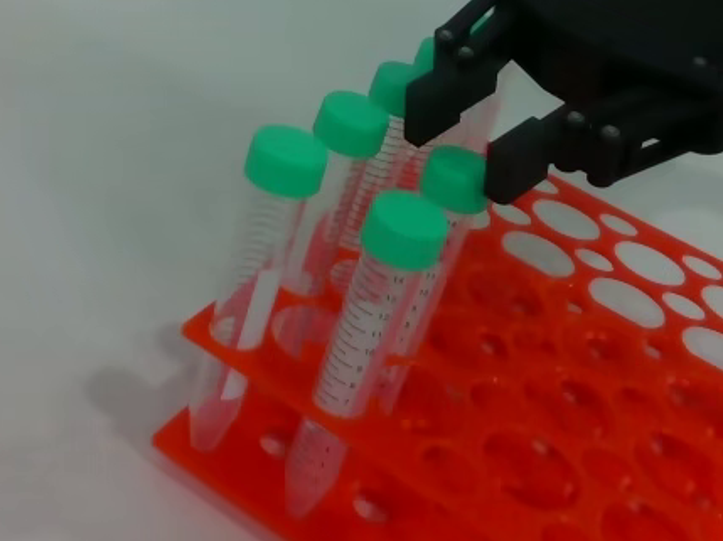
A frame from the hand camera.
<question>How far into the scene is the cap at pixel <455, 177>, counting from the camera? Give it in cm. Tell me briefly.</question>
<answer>The cap at pixel <455, 177> lies at roughly 28.9 centimetres from the camera.</answer>
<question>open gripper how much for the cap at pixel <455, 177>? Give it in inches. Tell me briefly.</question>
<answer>The cap at pixel <455, 177> measures 0.7 inches across.</answer>
